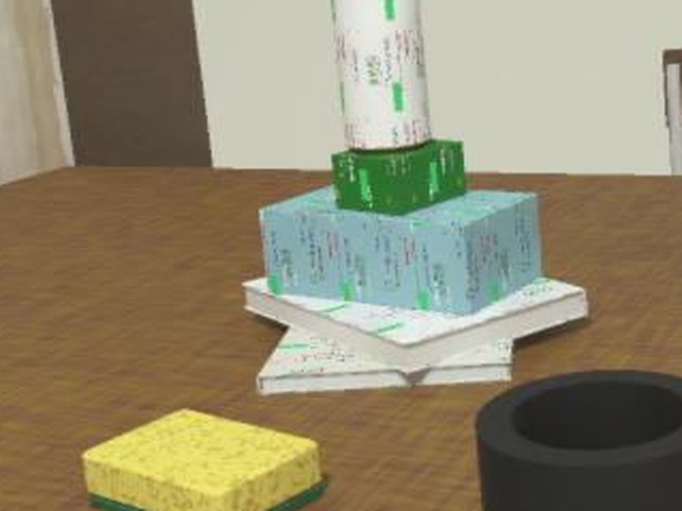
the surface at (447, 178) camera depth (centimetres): 81.1
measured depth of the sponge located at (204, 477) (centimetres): 58.6
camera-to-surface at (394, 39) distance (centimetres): 77.6
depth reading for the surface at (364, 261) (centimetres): 80.2
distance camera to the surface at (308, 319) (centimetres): 82.1
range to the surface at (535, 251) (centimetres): 81.3
